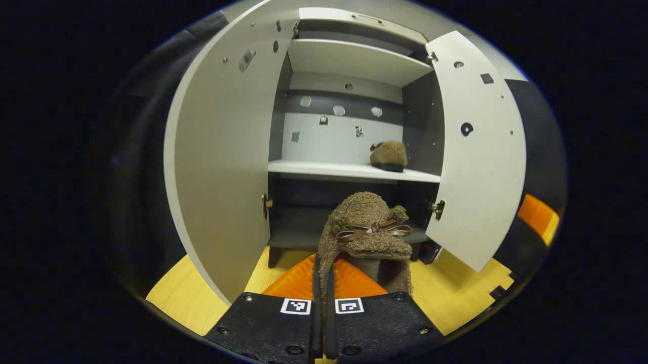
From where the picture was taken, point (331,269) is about 4 inches away.
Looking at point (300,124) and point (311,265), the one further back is point (300,124).
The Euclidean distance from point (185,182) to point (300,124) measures 21 inches.
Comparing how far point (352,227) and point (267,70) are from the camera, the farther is point (267,70).
